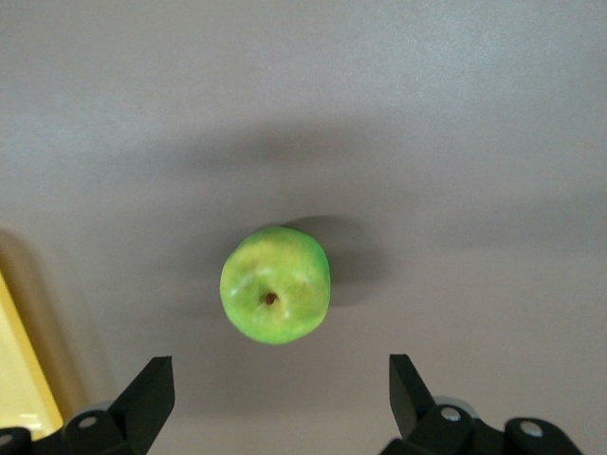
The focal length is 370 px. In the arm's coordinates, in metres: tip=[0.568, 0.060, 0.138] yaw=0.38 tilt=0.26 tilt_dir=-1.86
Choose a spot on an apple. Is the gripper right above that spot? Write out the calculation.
Apple: at (275, 284)
Spot straight below the gripper: (307, 282)
Offset right in the image ~ -0.021 m
Offset up in the image ~ -0.001 m
Image right, in the arm's axes = (cos(yaw), sin(yaw)) = (cos(0.38), sin(0.38)) = (0.929, 0.371)
Image up, in the arm's axes = (-sin(yaw), cos(yaw)) = (-0.371, 0.929)
Move = offset right * image right + offset up * image up = -0.021 * (0.929, 0.371) + (-0.001) * (-0.371, 0.929) = (-0.019, -0.009) m
Target = tip + move = (0.568, 0.060) + (-0.019, -0.009) = (0.549, 0.051) m
Length of the move = sqrt((-0.019)**2 + (-0.009)**2) = 0.021 m
Lined up (within 0.02 m)? 0.021 >= 0.02, so no
